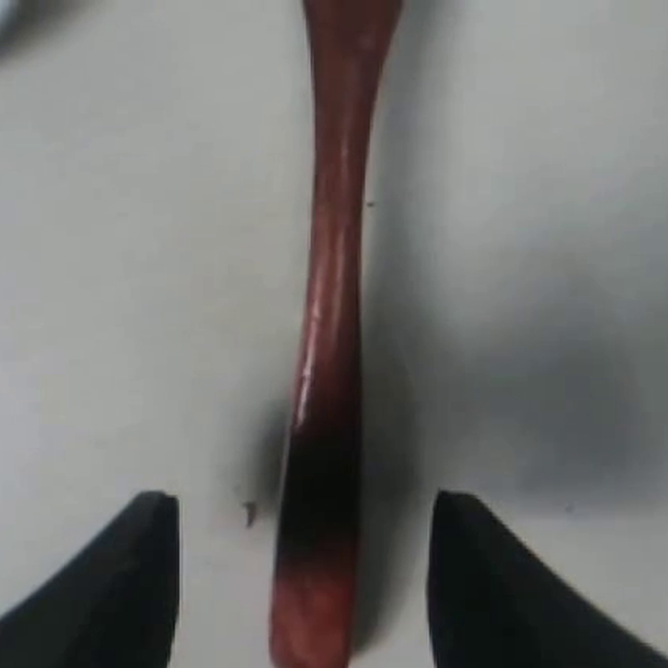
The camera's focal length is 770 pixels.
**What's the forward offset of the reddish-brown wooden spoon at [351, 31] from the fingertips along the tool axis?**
1.0 inches

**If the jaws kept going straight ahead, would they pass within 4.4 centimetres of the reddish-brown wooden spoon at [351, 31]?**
nope

